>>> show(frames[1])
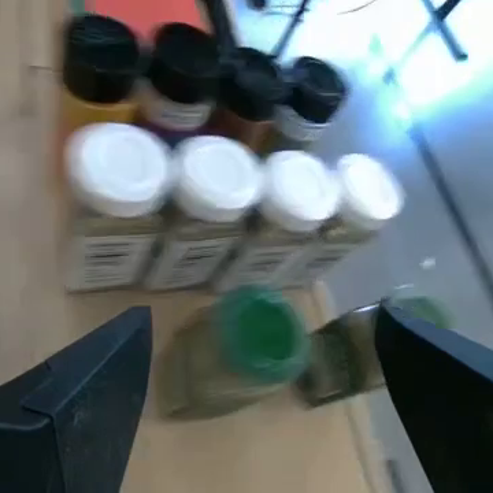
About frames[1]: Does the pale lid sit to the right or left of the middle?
left
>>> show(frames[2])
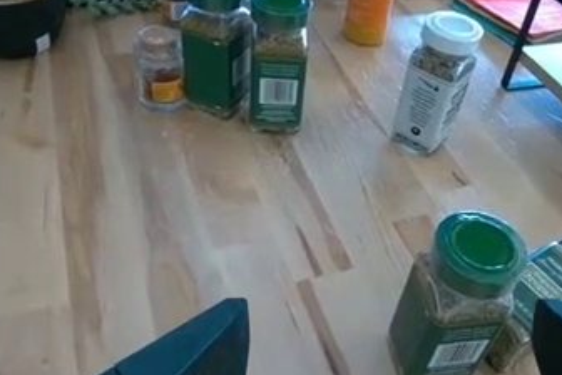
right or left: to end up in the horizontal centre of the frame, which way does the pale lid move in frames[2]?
left
